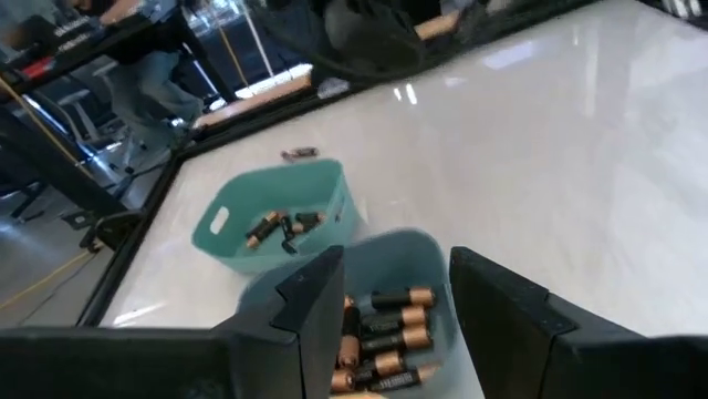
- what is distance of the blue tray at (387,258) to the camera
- About 27.2 cm.
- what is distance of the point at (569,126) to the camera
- About 34.9 cm.
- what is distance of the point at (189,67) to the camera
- About 267.7 cm.
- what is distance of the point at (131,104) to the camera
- About 264.8 cm.
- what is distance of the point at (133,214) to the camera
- About 51.6 cm.
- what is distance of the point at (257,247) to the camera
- About 39.8 cm.
